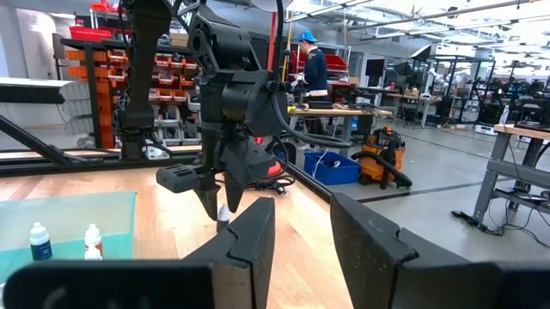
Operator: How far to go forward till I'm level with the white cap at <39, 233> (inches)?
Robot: 7.5 in
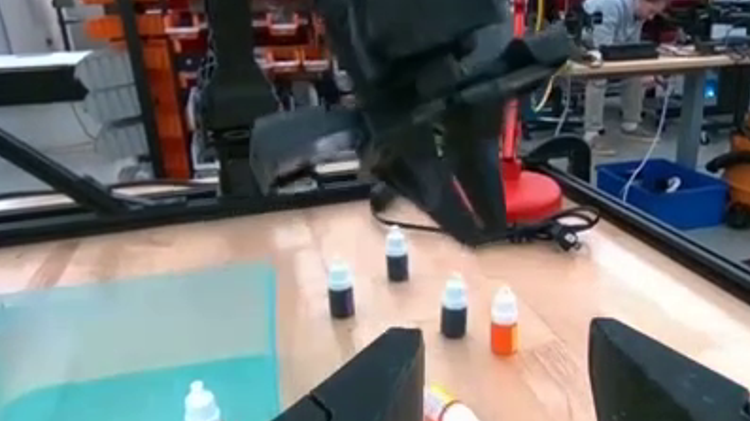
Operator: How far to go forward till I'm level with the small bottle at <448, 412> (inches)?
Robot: 7.8 in
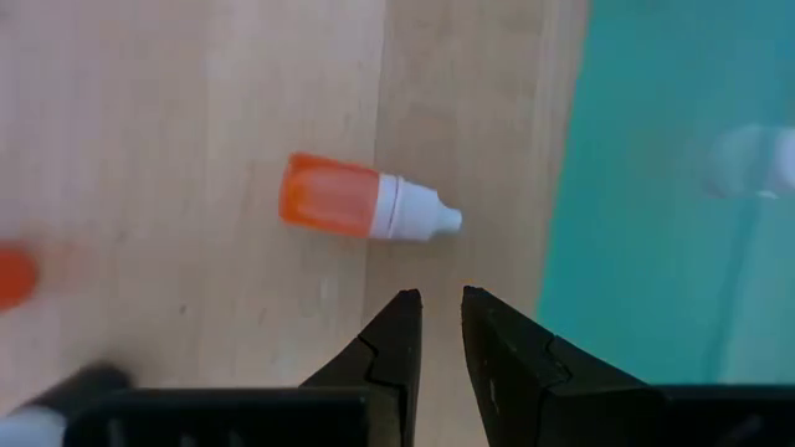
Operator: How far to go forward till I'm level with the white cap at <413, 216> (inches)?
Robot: 0.3 in
